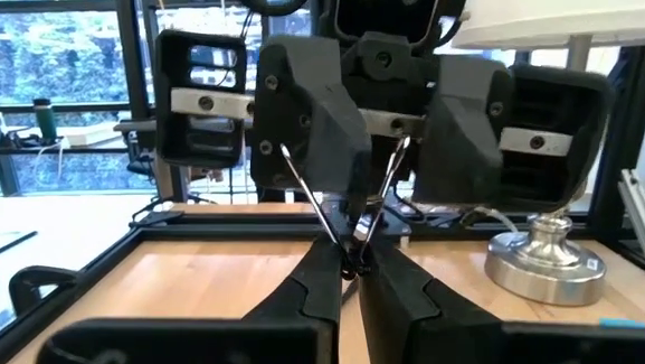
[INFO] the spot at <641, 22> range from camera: 27.5 cm.
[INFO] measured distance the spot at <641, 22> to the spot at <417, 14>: 22.9 cm.
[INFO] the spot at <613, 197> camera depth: 53.7 cm.
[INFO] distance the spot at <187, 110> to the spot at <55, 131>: 218.3 cm.
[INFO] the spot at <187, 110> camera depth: 15.3 cm.
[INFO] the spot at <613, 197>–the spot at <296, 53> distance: 60.0 cm.
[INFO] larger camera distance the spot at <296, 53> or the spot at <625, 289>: The spot at <625, 289>.
